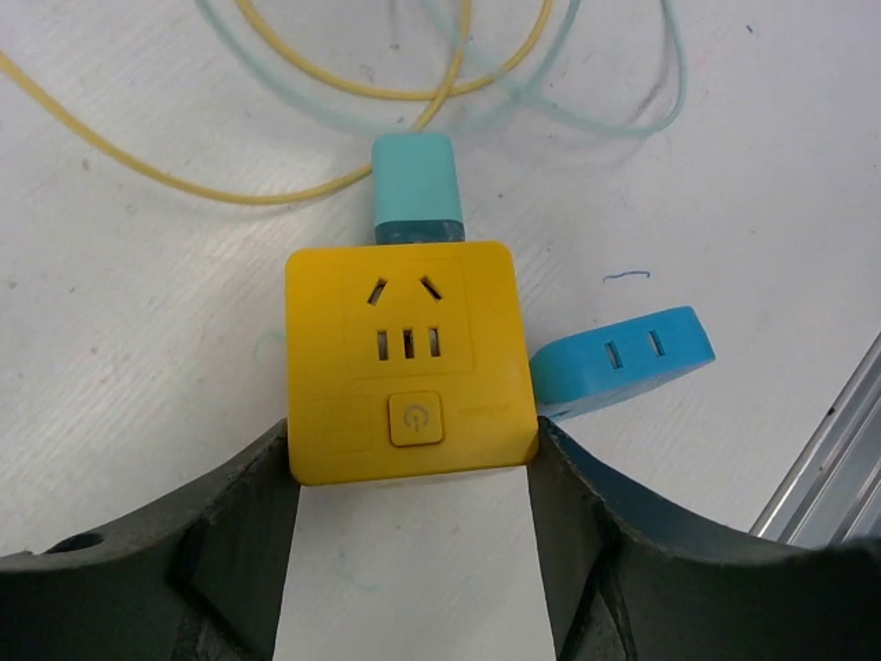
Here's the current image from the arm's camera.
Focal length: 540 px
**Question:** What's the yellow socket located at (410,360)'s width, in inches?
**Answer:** approximately 2.3 inches

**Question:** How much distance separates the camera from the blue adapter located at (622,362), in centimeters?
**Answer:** approximately 13.9 centimeters

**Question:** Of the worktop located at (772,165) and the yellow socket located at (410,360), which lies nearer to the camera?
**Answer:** the yellow socket

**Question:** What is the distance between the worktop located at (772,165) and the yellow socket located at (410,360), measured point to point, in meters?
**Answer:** approximately 0.228 meters

